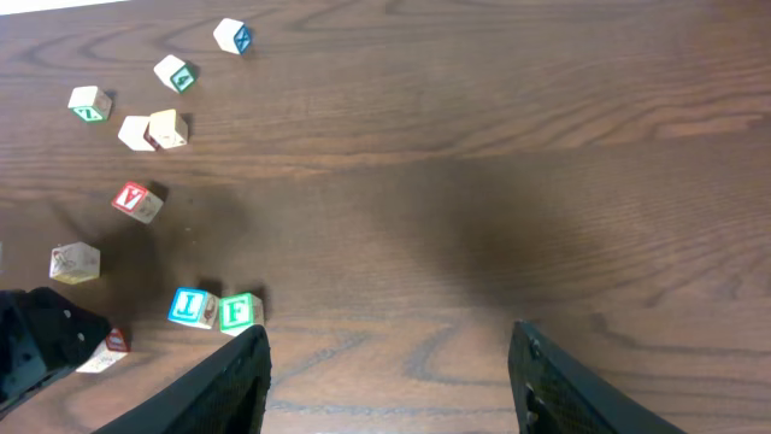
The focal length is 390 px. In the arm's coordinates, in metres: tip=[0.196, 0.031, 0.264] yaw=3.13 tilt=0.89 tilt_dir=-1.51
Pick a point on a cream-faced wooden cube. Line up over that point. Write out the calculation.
Cream-faced wooden cube: pixel (74, 269)
Where the gripper would land: (408, 395)
Error right in the image ~ -0.323 m
Error up in the image ~ 0.106 m
Image right, in the arm's axes = (cos(yaw), sin(yaw)) = (cos(3.13), sin(3.13)) = (-1.000, 0.012)
Image up, in the arm's axes = (-sin(yaw), cos(yaw)) = (-0.012, -1.000)
Move = error right * image right + error up * image up = -0.323 * (-1.000, 0.012) + 0.106 * (-0.012, -1.000) = (0.322, -0.110) m
Goal = tip + move = (0.196, 0.031) + (0.322, -0.110) = (0.518, -0.079) m
Length of the move = sqrt(0.322**2 + (-0.110)**2) = 0.340 m
Already lined up (within 0.02 m)? 0.340 >= 0.02, so no
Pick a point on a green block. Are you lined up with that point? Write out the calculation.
Green block: pixel (242, 315)
Where the gripper would land: (408, 395)
Error right in the image ~ -0.146 m
Error up in the image ~ 0.062 m
Image right, in the arm's axes = (cos(yaw), sin(yaw)) = (cos(3.13), sin(3.13)) = (-1.000, 0.012)
Image up, in the arm's axes = (-sin(yaw), cos(yaw)) = (-0.012, -1.000)
Move = error right * image right + error up * image up = -0.146 * (-1.000, 0.012) + 0.062 * (-0.012, -1.000) = (0.145, -0.064) m
Goal = tip + move = (0.196, 0.031) + (0.145, -0.064) = (0.341, -0.033) m
Length of the move = sqrt(0.145**2 + (-0.064)**2) = 0.158 m
Lined up (within 0.02 m)? 0.158 >= 0.02, so no
